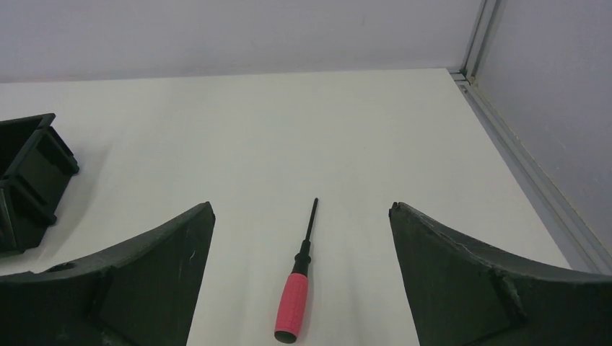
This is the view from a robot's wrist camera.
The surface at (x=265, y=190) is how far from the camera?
Depth: 0.383 m.

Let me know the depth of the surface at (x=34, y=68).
Looks like 0.620 m.

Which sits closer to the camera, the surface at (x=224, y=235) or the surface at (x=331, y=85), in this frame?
The surface at (x=224, y=235).

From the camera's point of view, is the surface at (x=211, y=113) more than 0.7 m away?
Nope.

